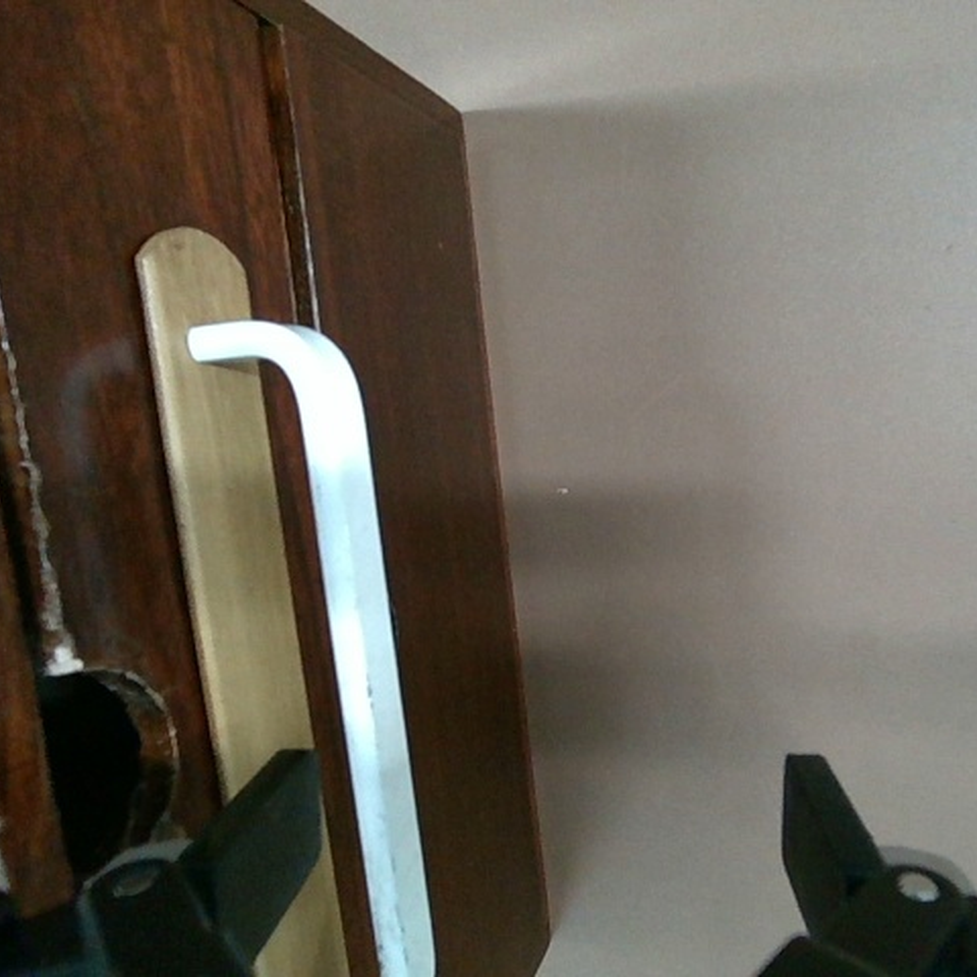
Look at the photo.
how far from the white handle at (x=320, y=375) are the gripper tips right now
Close to 98mm.
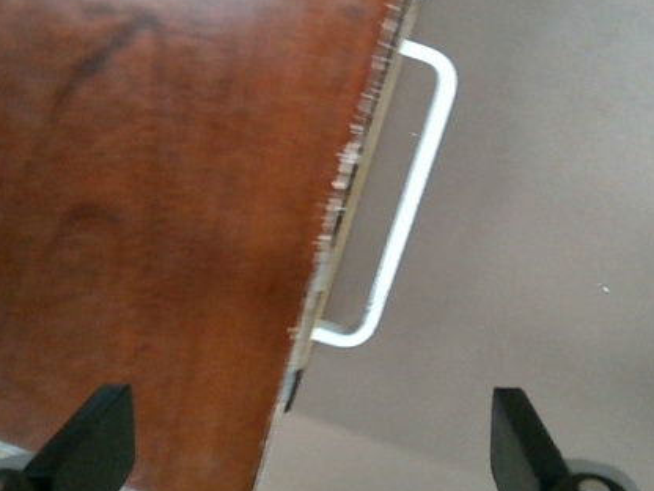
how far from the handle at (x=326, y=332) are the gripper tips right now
Close to 171mm.
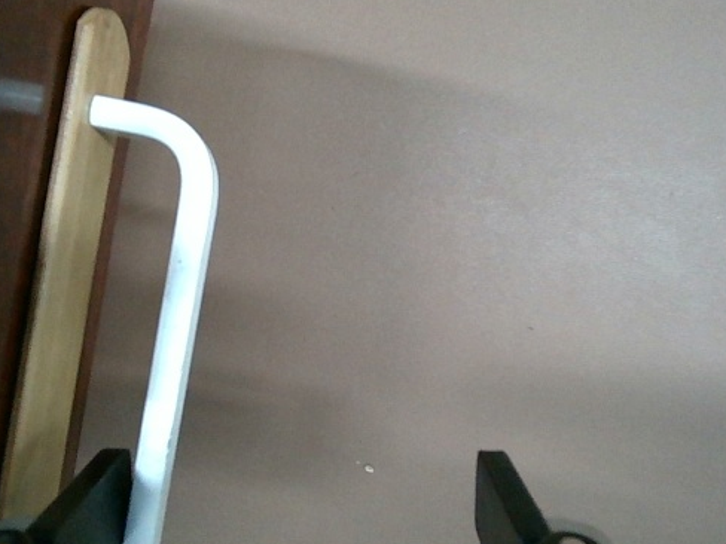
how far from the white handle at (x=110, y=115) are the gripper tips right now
Close to 112mm.
